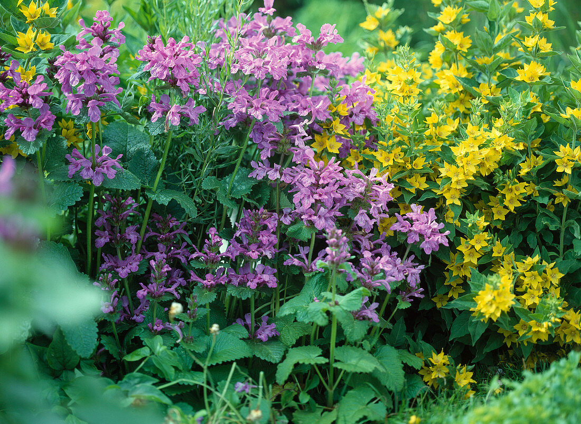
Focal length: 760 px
From this vantage point, how far off is the purple flower @ (x=172, y=62)? Reply in plain English.

Depth: 737 mm.

how far between the green stem @ (x=331, y=342) and the purple flower spike @ (x=99, y=165)
Reply in plain English.

289 mm or so.

What's the depth to the tall flowering stem @ (x=90, y=211)? Reply in plain English.

The camera is 786 mm from the tall flowering stem @ (x=90, y=211).

Give me the depth of the spot at (x=261, y=266). Reply in plain English.

Roughly 799 mm.

